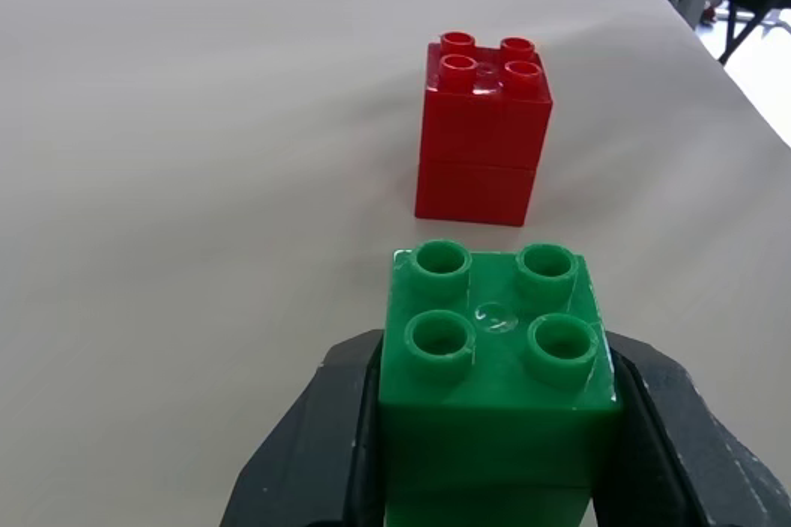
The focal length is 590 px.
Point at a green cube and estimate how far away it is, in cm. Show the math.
Location: (499, 397)
Edges: (379, 391), (616, 394)
Size in the image = √((616 − 379)² + (394 − 391)²) = 237 px
Real size ≈ 3.0 cm
Depth = focal length × real size ÷ size in the image = 590 × 3.0 ÷ 237 = 7.5 cm
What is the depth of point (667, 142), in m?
0.22
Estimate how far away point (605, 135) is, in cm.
21.4
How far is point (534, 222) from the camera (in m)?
0.17
